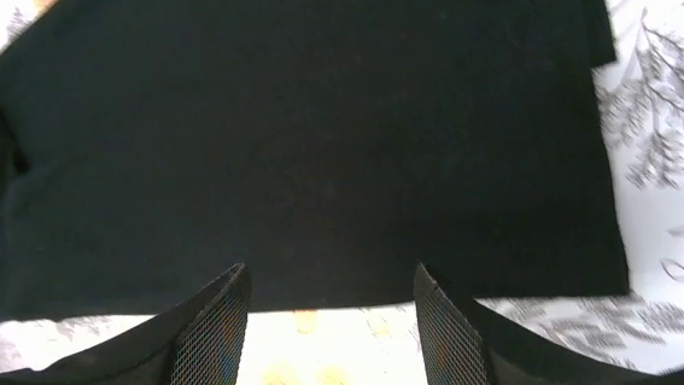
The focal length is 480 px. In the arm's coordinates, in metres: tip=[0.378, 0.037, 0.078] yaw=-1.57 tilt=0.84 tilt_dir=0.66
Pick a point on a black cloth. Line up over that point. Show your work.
Black cloth: pixel (328, 105)
Where the gripper would land: (421, 228)
Offset right in the image ≈ -0.046 m
Offset up in the image ≈ 0.050 m
Image right, in the arm's axes = (cos(yaw), sin(yaw)) = (cos(-1.57), sin(-1.57)) = (0.001, -1.000)
Image up, in the arm's axes = (-sin(yaw), cos(yaw)) = (1.000, 0.001)
Move = offset right · image right + offset up · image up = -0.046 · (0.001, -1.000) + 0.050 · (1.000, 0.001) = (0.050, 0.046) m
New position = tip + move = (0.378, 0.037) + (0.050, 0.046) = (0.428, 0.083) m
Length of the move = √(0.050² + 0.046²) = 0.068 m
Lined up before moving (within 0.02 m)? 0.068 ≥ 0.02, so no
